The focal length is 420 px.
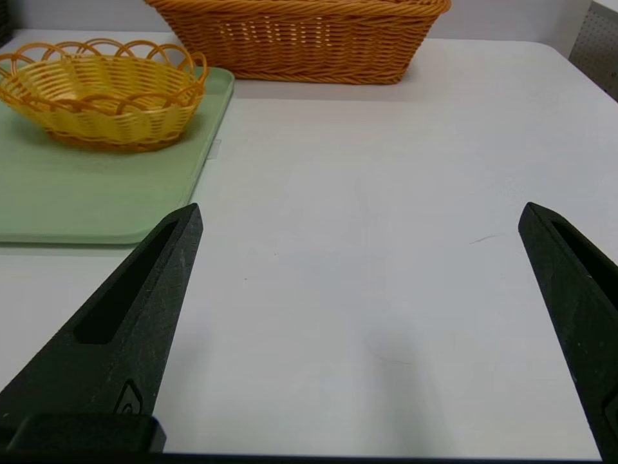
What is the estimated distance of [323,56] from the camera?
1.397 ft

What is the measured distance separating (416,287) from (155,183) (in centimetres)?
20.2

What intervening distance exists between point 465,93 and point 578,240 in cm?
38.3

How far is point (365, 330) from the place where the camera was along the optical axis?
8.57 inches

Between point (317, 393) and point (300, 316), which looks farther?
point (300, 316)

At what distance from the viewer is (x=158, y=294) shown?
3.58 inches

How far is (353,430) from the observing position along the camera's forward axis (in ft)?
0.587

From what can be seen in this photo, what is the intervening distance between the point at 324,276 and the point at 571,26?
55.4 centimetres

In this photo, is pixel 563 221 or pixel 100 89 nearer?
pixel 563 221

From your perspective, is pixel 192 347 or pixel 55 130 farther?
pixel 55 130

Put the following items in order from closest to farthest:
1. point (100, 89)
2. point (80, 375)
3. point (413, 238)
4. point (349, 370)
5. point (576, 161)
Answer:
point (80, 375) < point (349, 370) < point (413, 238) < point (576, 161) < point (100, 89)

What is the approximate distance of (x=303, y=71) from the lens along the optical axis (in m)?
0.445

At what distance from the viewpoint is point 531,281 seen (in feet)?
0.789

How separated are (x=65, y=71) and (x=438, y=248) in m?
0.363

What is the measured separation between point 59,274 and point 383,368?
193 mm

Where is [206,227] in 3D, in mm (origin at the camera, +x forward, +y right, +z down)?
(278, -67, -3)

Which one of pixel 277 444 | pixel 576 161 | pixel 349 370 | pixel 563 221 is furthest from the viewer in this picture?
pixel 576 161

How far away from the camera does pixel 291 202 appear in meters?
0.298

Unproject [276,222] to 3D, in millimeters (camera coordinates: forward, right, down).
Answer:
(282, -22, -6)

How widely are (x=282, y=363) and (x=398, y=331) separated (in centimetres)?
6.2

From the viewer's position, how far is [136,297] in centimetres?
8.5

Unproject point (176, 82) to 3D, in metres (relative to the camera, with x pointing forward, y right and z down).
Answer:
(0.368, -0.115, -0.130)

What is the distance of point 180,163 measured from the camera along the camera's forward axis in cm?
33.1
